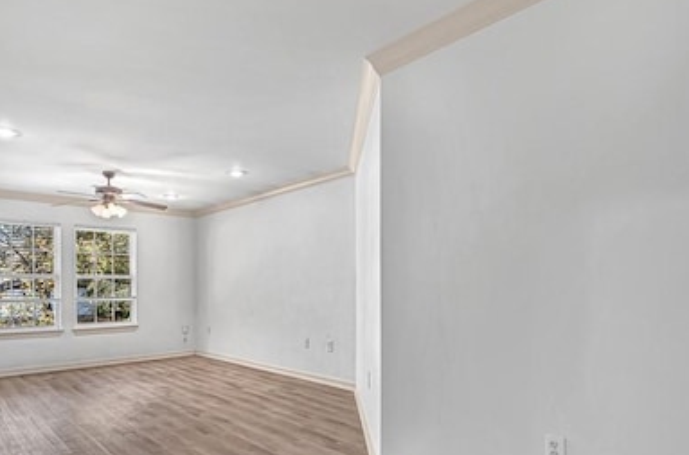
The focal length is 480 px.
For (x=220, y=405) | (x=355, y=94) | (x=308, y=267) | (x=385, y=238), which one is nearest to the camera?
(x=385, y=238)

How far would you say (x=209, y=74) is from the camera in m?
3.05

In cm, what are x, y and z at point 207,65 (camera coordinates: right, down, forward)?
(-84, -95, 293)

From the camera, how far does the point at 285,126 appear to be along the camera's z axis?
13.3 feet

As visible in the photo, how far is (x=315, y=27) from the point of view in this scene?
2620mm

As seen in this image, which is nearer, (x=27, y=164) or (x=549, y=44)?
(x=549, y=44)

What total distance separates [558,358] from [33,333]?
6.46 m

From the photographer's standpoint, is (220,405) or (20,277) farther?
(20,277)

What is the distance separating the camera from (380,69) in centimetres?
297

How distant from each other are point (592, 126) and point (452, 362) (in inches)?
47.8

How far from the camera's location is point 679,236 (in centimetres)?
193

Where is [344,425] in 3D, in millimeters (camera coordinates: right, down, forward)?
(-11, 1661, 3877)

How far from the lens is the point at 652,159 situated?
2026mm

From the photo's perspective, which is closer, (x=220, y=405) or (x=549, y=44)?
(x=549, y=44)

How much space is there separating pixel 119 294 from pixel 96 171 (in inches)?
101

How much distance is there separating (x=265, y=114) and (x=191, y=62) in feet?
3.05

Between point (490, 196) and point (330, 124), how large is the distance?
6.33 feet

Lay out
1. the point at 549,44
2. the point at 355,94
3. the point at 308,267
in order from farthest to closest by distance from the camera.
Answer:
the point at 308,267, the point at 355,94, the point at 549,44

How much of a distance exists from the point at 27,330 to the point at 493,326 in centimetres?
619

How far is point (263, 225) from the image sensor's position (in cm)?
668

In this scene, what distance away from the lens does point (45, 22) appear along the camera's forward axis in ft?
7.75

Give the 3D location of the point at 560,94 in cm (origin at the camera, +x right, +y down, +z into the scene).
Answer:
(90, -55, 230)

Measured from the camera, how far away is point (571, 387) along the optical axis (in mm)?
2103
